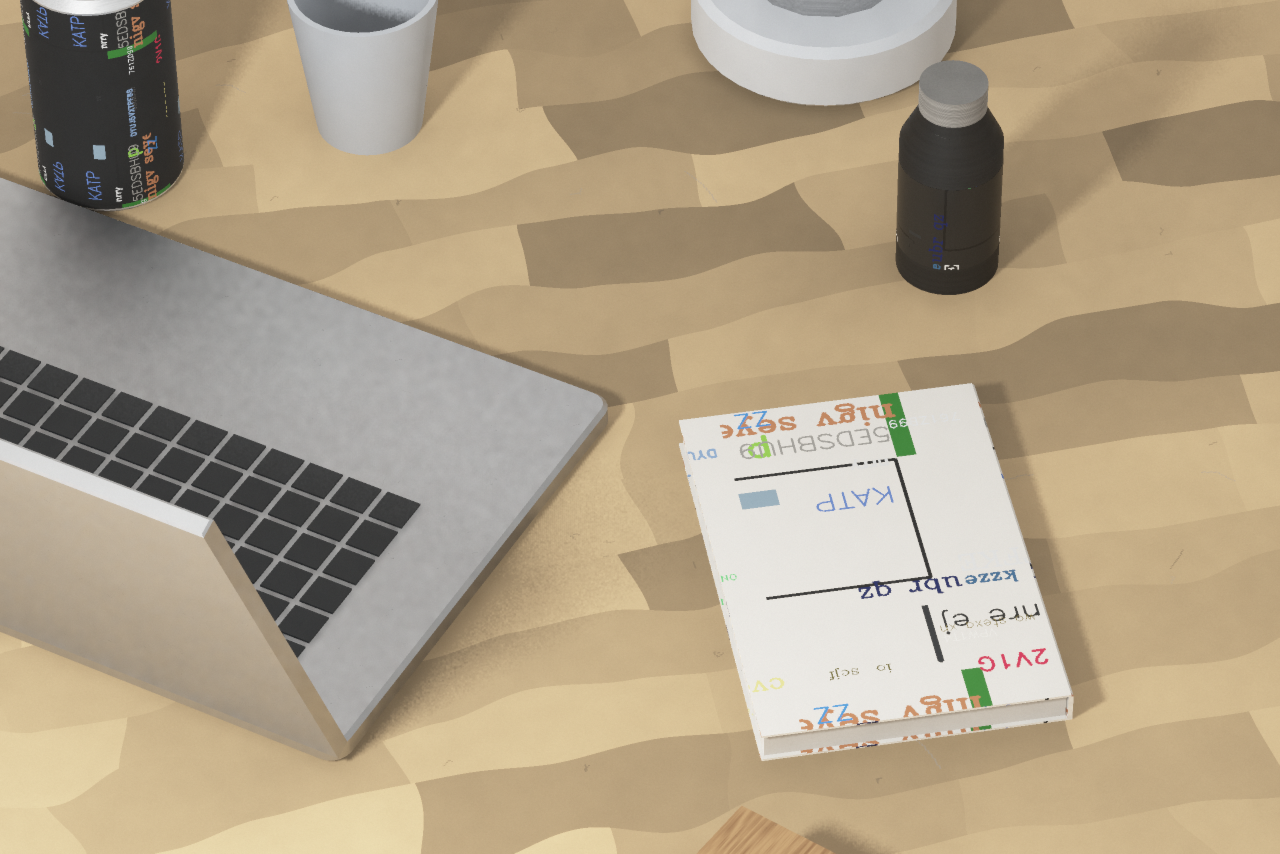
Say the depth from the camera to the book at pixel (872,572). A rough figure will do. around 2.3 m
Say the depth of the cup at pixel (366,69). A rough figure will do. around 2.5 m
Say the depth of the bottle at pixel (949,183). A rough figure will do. around 2.4 m
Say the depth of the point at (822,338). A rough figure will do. around 2.5 m
